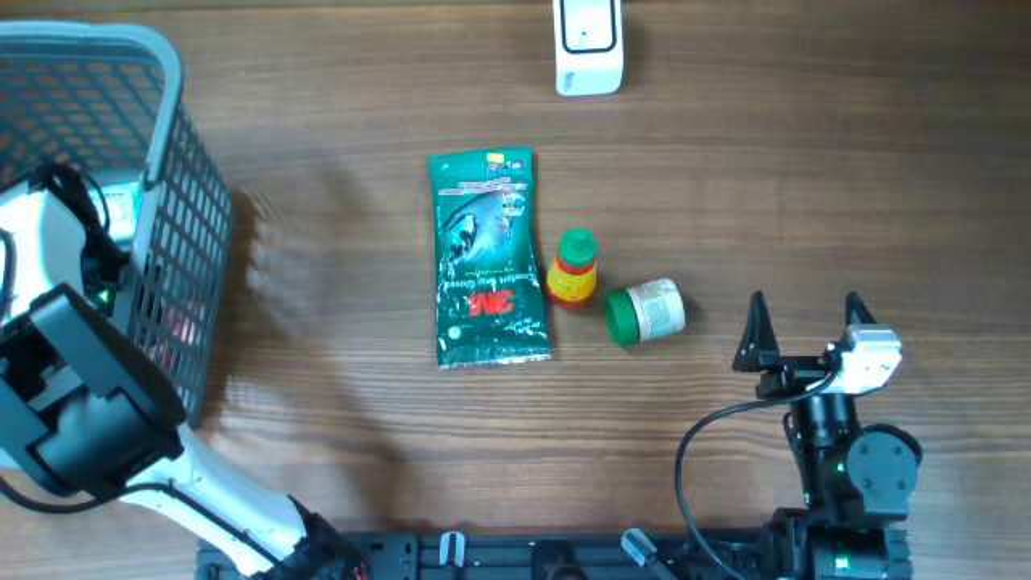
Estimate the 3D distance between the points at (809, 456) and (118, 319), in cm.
70.3
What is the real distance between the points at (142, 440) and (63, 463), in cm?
4.8
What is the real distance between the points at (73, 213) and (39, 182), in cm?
3.6
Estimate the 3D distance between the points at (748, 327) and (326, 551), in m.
0.465
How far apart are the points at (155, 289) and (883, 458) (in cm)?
73.4
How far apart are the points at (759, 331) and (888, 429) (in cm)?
14.4
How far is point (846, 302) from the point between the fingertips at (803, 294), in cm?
4.8
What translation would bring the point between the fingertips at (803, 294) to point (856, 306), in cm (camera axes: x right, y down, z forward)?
4.9, 1.3, -1.1
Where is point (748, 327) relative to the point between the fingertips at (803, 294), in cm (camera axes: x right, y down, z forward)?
-5.7, 3.4, -0.7
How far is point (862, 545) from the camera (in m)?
0.632
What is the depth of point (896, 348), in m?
0.690
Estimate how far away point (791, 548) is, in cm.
64.2
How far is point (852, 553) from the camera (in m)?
0.627
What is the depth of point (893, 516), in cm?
57.2
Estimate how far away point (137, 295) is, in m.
0.776
